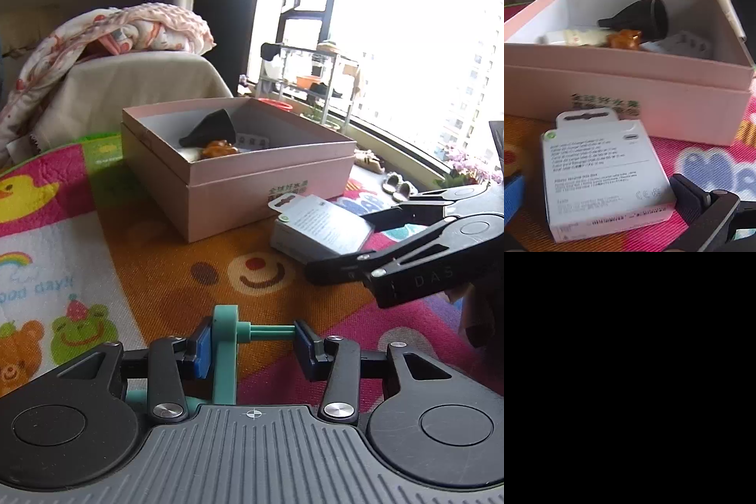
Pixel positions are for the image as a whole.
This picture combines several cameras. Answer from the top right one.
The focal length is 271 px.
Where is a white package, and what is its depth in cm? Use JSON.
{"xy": [604, 177], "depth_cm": 12.5}
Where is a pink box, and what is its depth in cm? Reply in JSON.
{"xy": [613, 82], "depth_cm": 17.5}
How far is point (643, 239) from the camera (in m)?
0.14
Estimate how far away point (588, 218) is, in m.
0.11
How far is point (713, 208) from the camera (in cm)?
7.9
